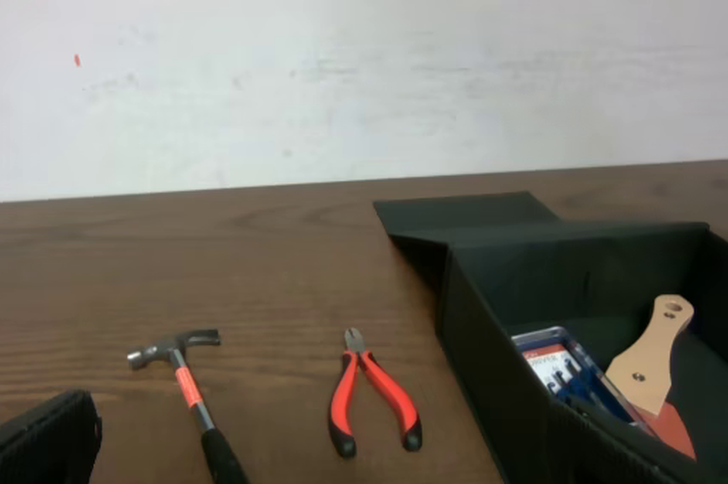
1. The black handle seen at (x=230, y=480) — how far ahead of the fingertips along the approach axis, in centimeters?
10.1
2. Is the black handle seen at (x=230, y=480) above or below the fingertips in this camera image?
below
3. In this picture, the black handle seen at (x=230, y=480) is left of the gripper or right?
left
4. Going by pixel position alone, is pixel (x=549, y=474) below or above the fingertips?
below
